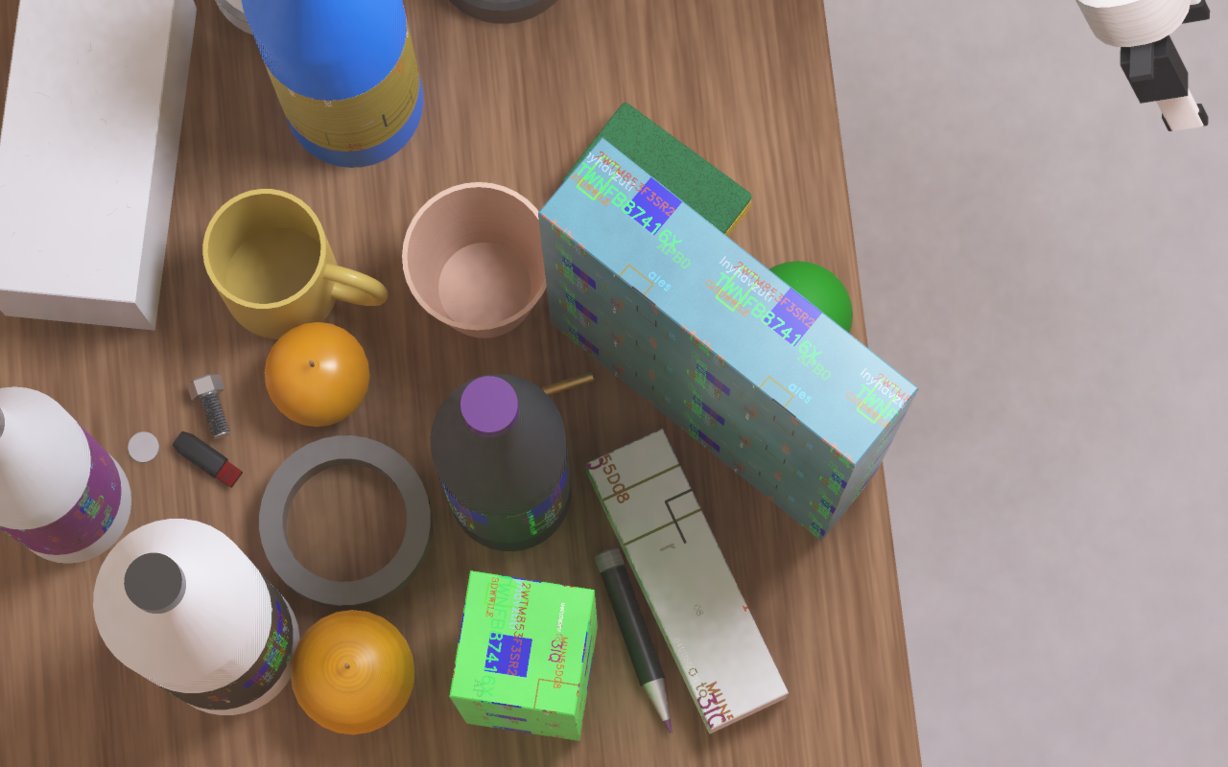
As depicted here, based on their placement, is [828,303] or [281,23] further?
[828,303]

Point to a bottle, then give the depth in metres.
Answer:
[195,616], 1.655 metres

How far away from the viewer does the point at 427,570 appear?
1.934 meters

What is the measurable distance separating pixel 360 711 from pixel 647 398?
0.870ft

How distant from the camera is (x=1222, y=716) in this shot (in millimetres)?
2622

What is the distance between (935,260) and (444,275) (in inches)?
32.48

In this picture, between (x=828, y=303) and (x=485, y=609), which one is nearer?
(x=485, y=609)

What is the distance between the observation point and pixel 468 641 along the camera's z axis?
173.5 cm

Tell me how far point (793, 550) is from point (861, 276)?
0.788 meters

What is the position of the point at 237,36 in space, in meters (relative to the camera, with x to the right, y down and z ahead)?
(-0.239, -0.220, 1.998)

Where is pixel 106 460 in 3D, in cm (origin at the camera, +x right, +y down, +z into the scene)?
(-30.0, 4.6, 185.9)

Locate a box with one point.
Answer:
(717, 340)

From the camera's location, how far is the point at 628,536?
1899mm

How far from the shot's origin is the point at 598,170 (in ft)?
5.508

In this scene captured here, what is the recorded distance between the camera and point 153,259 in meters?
1.929

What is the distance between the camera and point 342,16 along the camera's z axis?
1.731 metres

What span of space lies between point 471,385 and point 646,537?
282 millimetres

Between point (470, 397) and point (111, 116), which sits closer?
point (470, 397)

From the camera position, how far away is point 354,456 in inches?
75.71
